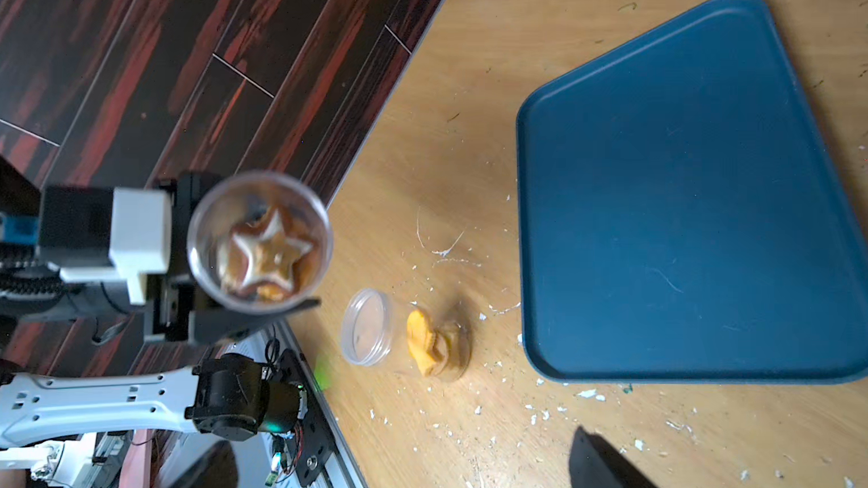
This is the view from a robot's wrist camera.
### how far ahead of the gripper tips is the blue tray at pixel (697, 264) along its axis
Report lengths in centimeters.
Still 18.8 cm.

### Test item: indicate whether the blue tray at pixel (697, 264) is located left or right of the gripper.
Confirmed: right.

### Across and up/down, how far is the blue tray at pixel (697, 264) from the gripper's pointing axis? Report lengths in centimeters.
It's 22.2 cm to the right and 5.4 cm down in the gripper's frame.

